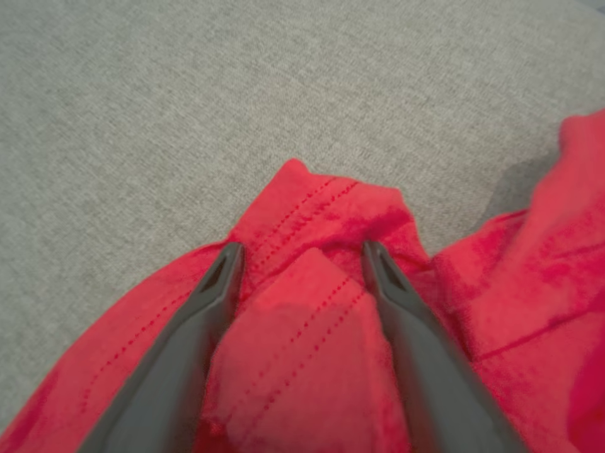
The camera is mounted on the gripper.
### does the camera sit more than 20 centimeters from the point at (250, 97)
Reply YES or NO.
NO

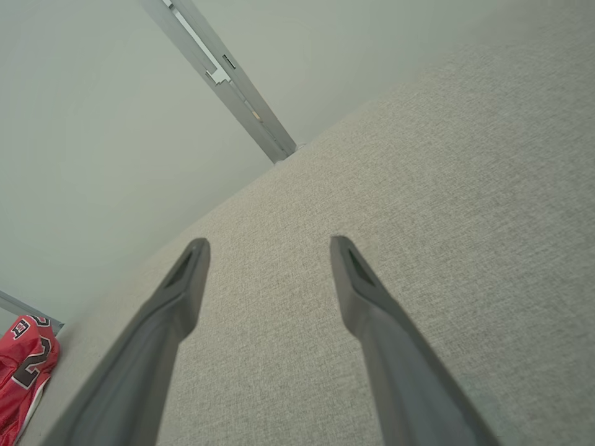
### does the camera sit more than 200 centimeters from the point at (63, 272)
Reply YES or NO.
NO

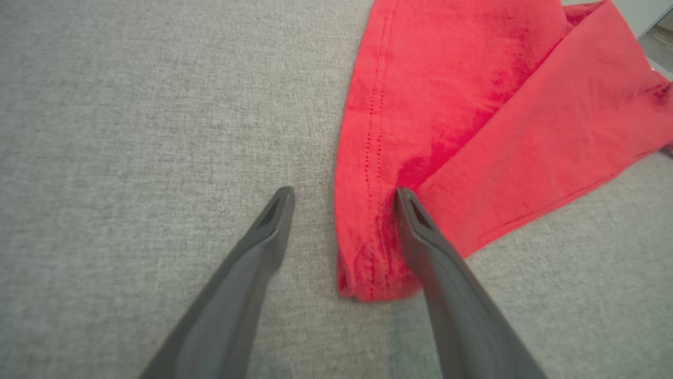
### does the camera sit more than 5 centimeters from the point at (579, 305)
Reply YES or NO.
YES

